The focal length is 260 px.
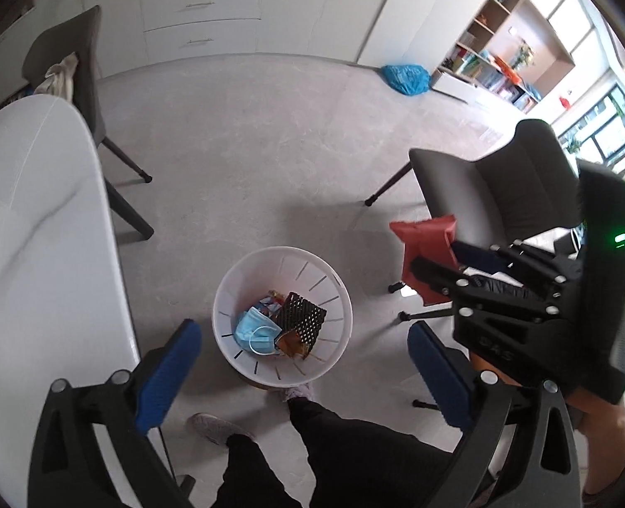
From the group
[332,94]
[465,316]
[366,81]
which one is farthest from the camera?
[366,81]

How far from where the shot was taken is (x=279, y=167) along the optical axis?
114.7 cm

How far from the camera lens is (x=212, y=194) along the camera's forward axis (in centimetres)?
102.1

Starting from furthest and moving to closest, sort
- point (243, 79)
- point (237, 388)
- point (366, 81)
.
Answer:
point (366, 81) > point (243, 79) > point (237, 388)

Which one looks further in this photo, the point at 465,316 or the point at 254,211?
the point at 254,211

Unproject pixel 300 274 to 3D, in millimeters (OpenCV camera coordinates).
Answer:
(-25, 43, 543)

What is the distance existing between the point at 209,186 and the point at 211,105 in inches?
22.36

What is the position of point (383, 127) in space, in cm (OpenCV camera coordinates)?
(45.8, -80.9, 145.2)

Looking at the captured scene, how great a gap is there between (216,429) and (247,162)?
3.698ft

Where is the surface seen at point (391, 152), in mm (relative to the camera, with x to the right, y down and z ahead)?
(475, -601, 1385)

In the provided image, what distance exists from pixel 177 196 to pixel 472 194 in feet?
3.921

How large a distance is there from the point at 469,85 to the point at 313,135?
6.391 ft

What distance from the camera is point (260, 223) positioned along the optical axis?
1.036 m

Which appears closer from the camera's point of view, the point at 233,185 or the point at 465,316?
the point at 465,316

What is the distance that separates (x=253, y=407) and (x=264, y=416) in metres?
0.055

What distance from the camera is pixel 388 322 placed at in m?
1.043

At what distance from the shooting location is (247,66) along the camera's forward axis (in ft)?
4.446

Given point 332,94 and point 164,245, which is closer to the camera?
point 164,245

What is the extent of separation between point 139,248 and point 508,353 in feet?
3.654

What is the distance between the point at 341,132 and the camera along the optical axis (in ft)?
4.373

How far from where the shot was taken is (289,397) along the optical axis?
0.806 metres

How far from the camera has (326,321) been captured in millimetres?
546

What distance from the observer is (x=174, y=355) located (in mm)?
86
